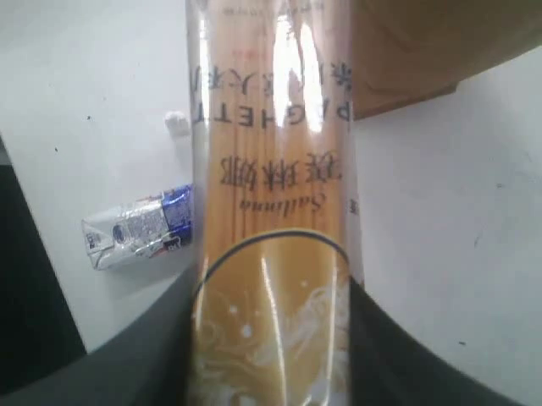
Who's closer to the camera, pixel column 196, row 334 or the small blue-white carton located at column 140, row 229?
pixel column 196, row 334
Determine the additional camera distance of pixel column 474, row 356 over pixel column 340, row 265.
about 327 mm
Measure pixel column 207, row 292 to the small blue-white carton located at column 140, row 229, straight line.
about 284 mm
